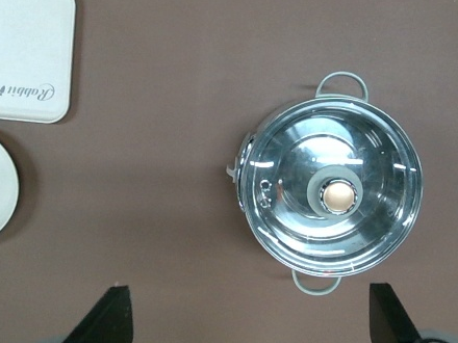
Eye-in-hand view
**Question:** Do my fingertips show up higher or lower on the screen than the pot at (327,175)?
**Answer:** Lower

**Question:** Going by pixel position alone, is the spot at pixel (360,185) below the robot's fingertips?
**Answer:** No

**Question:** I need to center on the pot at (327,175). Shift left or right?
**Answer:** Right

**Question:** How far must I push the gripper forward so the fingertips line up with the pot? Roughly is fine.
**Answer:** 34 cm

